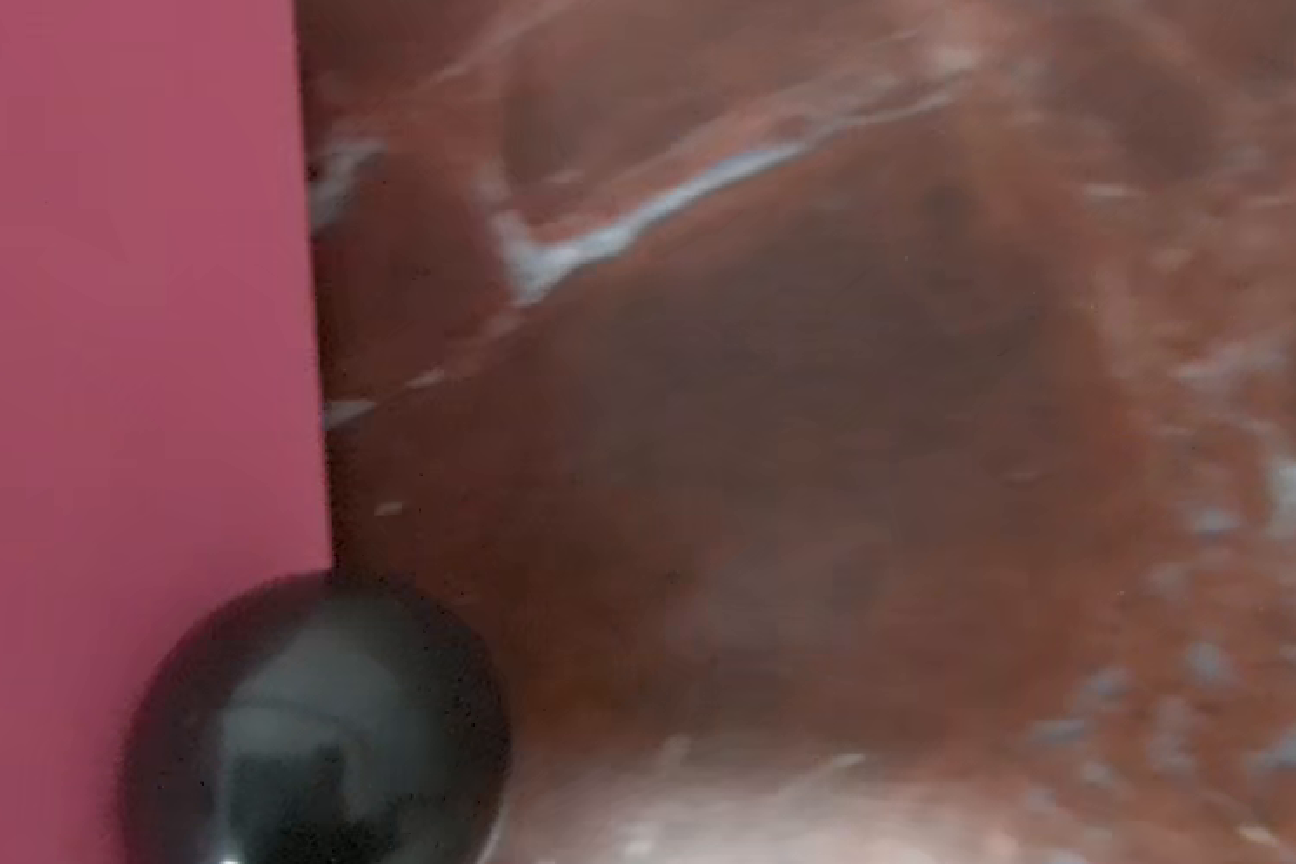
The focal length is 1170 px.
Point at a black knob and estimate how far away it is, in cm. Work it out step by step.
Location: (317, 753)
Edge pixels: (130, 753), (504, 788)
Span in the image = sqrt((504 - 130)^2 + (788 - 753)^2) = 376 px
Actual span: about 2.8 cm
Distance = focal length * actual span / span in the image = 1170 * 2.8 / 376 = 8.7 cm
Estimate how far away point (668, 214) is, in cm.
11.8
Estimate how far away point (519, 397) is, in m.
0.123
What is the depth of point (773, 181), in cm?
11.6
